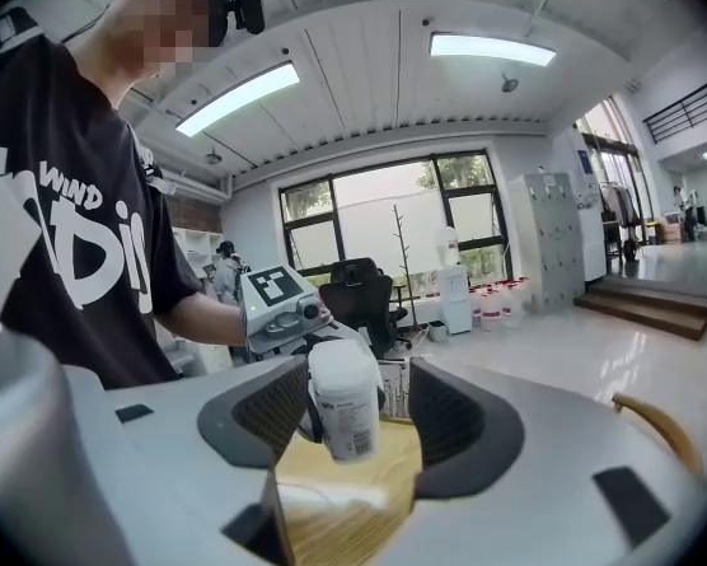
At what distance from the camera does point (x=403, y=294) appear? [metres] 2.822
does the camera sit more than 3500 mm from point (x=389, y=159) No
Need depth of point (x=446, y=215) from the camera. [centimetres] 271.9
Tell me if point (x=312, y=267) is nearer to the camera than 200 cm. No
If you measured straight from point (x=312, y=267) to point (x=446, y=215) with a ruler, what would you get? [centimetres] 238.1
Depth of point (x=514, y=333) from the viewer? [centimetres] 184.7
